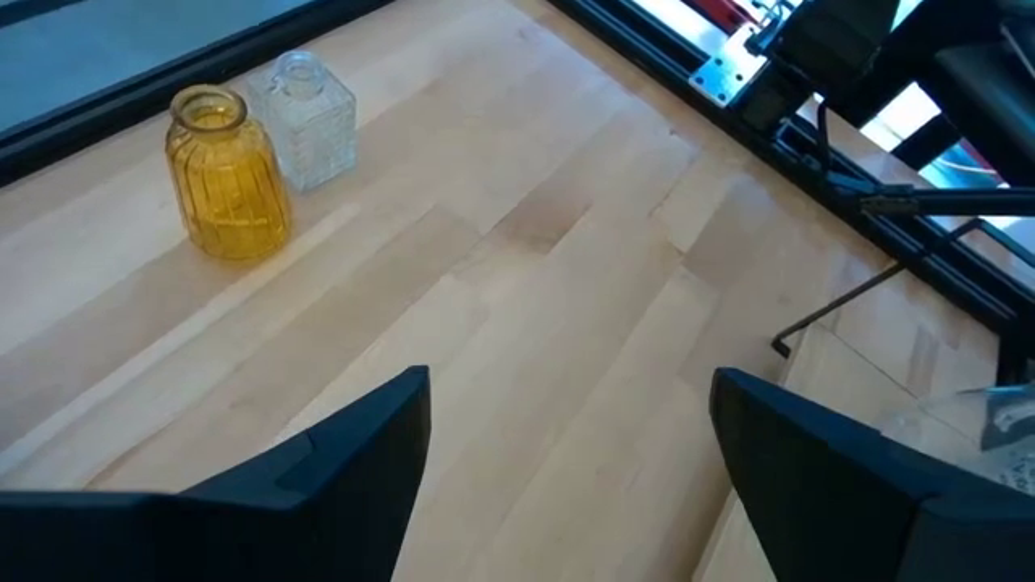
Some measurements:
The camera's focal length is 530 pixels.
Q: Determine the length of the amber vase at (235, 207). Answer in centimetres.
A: Approximately 11.3 cm
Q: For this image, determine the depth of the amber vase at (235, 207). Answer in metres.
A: Approximately 0.316 m
